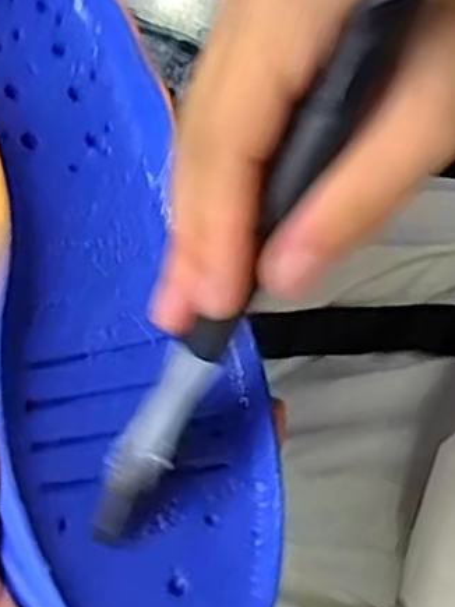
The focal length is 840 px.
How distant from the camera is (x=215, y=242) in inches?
7.48

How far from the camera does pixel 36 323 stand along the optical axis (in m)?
0.246

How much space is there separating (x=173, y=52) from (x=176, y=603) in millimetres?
357

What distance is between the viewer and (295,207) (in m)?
0.193

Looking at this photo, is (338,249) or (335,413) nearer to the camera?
(338,249)

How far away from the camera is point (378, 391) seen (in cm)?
43.9

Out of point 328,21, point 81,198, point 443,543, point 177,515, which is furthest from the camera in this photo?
point 443,543

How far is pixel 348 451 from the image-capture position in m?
0.425

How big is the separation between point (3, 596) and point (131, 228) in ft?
0.384

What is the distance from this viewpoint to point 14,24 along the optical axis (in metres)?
0.287

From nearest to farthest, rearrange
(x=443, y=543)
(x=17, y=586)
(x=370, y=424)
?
(x=17, y=586), (x=443, y=543), (x=370, y=424)

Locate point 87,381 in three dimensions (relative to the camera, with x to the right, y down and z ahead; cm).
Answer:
(-4.1, 2.2, 24.7)

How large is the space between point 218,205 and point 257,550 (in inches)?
4.19

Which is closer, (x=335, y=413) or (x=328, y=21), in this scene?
(x=328, y=21)

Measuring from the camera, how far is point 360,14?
175mm

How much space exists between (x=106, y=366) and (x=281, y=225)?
84 millimetres

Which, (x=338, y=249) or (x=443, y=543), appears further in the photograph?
(x=443, y=543)

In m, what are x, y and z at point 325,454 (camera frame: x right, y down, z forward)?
(0.049, 0.075, 0.432)

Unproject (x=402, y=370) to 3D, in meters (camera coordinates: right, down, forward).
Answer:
(0.090, 0.034, 0.438)

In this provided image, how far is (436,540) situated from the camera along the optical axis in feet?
1.051

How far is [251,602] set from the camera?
23.3 centimetres

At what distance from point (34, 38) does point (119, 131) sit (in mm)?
47
